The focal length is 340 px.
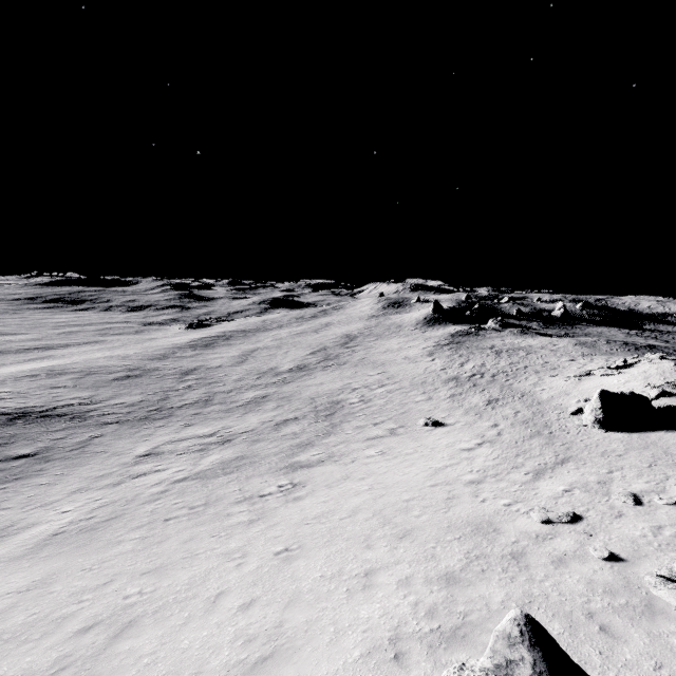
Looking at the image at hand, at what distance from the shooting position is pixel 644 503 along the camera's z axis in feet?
37.8

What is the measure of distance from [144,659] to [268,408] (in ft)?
85.9

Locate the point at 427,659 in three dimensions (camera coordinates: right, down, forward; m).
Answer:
(1.72, 6.21, 6.53)

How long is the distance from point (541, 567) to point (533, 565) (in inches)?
6.9

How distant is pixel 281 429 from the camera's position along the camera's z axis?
2806cm

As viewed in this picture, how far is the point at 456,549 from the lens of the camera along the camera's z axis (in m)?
10.1

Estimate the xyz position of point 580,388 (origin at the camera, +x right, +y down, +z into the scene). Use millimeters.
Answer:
(18781, 3887, 26188)

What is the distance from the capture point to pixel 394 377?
39.6m

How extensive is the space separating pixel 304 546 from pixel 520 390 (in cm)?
2484

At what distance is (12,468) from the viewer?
21.7 metres

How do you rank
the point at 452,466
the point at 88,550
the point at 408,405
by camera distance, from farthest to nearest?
the point at 408,405, the point at 452,466, the point at 88,550

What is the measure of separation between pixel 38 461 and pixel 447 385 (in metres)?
33.4

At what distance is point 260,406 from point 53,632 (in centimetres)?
2550

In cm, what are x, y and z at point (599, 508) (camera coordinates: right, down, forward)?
(894, 584, 1156)

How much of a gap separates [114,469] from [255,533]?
14425mm

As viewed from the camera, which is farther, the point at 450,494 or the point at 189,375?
the point at 189,375

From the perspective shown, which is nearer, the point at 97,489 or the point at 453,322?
the point at 97,489

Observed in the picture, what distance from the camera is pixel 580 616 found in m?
7.14

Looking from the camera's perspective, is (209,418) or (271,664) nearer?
(271,664)

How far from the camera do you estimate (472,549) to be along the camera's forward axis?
10055mm

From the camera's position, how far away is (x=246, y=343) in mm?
73625

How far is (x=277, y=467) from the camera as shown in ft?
65.4

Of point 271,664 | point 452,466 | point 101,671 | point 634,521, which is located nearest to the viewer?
point 271,664
